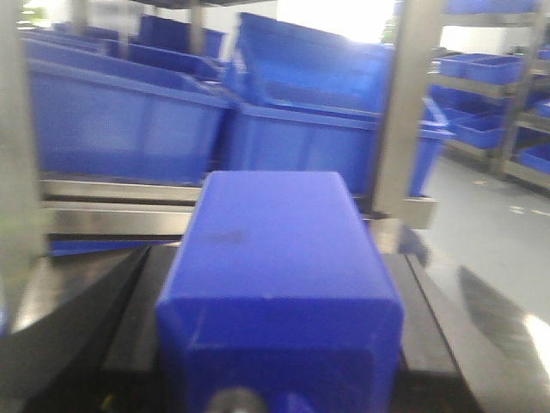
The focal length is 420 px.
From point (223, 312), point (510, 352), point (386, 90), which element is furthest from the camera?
point (386, 90)

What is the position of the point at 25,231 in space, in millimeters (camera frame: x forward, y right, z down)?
(599, -329, 61)

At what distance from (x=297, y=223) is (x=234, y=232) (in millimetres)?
14

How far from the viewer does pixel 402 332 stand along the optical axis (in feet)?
0.250

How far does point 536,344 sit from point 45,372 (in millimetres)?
577

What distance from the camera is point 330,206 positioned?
9.9 centimetres

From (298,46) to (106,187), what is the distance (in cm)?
57.5

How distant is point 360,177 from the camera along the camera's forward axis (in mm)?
857

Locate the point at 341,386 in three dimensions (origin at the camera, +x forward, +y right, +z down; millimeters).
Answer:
(73, 13, 34)

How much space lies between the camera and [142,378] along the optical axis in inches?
2.90

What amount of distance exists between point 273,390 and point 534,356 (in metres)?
0.528

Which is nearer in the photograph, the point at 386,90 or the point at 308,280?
the point at 308,280

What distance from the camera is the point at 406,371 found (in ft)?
0.242

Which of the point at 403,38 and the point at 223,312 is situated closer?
the point at 223,312

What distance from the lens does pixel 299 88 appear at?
1043 millimetres

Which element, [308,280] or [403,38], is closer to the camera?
[308,280]

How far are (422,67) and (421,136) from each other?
0.594 ft

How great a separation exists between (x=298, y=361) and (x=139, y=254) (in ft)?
0.171

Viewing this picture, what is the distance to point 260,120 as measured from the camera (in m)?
0.745

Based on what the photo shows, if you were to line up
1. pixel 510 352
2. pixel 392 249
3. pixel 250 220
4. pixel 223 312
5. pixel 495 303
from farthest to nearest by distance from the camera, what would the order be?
pixel 392 249 → pixel 495 303 → pixel 510 352 → pixel 250 220 → pixel 223 312

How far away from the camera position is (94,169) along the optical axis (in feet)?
2.365

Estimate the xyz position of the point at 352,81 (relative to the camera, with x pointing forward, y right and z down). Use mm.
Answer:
(1113, 232, -276)

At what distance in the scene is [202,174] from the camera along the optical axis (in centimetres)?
79.2
